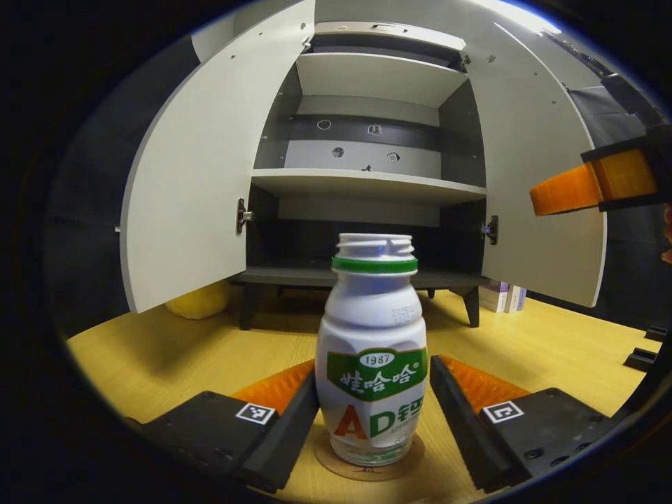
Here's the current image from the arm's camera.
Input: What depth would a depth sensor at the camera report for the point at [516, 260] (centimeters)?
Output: 28.6 centimeters
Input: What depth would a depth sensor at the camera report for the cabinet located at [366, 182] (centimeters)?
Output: 40.0 centimeters
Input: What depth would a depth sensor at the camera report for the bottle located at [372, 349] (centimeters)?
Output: 8.6 centimeters
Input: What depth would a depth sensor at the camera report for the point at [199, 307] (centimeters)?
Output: 43.5 centimeters
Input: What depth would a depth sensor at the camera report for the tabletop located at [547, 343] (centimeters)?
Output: 27.0 centimeters
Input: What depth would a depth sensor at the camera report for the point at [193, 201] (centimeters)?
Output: 22.4 centimeters
